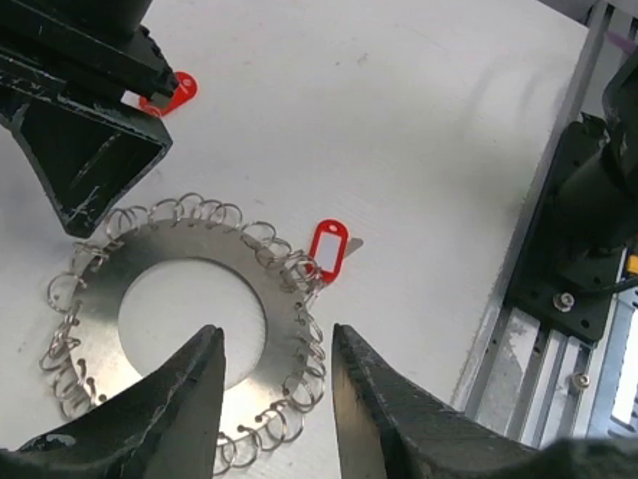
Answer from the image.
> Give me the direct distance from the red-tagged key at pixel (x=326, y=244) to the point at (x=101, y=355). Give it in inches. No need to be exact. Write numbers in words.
Six inches.
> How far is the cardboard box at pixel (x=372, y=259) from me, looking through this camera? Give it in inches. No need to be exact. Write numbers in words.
Not in view.
